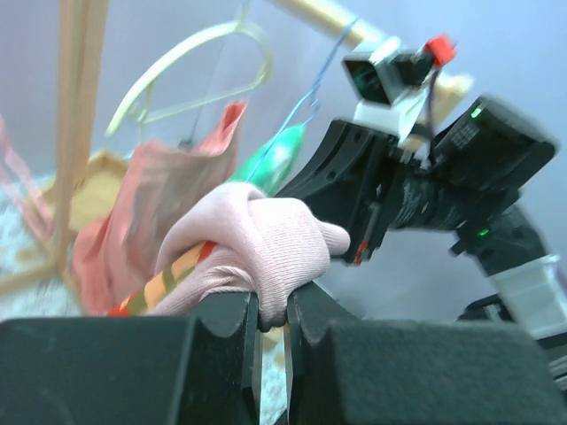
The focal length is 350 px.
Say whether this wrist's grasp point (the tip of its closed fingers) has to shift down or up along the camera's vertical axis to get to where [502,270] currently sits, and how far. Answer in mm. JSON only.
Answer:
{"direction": "down", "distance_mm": 34}

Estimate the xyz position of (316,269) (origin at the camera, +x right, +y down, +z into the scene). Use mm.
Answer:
(13, 17, 110)

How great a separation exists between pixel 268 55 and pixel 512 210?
2.247 feet

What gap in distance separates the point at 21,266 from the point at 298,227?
2.326ft

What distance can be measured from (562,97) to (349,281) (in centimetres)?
57.5

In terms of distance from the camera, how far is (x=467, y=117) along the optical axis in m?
0.259

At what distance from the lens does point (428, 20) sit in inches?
23.96

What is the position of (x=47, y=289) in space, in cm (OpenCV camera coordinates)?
(-41.5, 13.3, 62.3)

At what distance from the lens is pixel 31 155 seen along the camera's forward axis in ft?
2.466

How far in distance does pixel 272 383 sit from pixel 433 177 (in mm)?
561

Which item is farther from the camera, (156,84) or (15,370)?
(156,84)

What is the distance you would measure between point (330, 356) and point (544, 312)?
1.325 feet

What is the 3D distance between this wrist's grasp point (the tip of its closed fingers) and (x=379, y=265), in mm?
753

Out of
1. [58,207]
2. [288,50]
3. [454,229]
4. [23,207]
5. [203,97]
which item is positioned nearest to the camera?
[454,229]

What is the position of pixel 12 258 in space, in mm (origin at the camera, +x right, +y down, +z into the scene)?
(-488, 78, 635)

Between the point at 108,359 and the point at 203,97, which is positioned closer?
the point at 108,359

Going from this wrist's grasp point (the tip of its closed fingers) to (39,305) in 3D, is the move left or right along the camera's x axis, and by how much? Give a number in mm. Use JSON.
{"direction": "left", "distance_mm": 412}

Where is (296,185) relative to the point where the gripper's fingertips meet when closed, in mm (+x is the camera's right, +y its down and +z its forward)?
(16, -40, 108)

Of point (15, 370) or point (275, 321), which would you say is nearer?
point (15, 370)

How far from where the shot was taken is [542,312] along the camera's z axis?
0.343m

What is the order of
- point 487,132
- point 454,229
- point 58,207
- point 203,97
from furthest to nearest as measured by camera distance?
point 203,97 → point 58,207 → point 454,229 → point 487,132

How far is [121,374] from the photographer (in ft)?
0.098

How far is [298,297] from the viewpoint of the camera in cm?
9.2

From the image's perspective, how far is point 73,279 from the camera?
0.609 meters

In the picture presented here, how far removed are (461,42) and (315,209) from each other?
53.9cm

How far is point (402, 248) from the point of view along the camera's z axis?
0.805 metres

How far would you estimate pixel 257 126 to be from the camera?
932 millimetres
